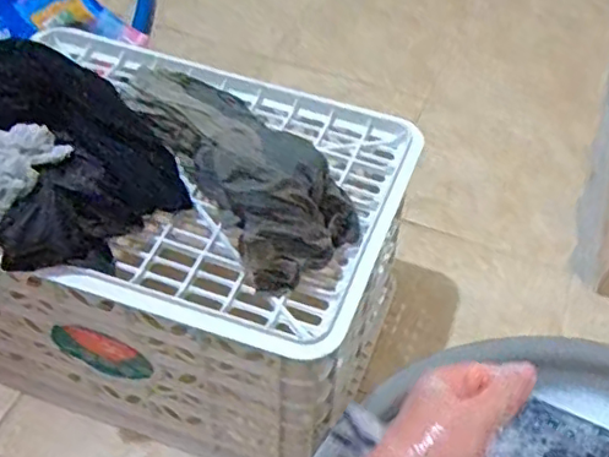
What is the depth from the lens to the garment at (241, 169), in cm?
66.1
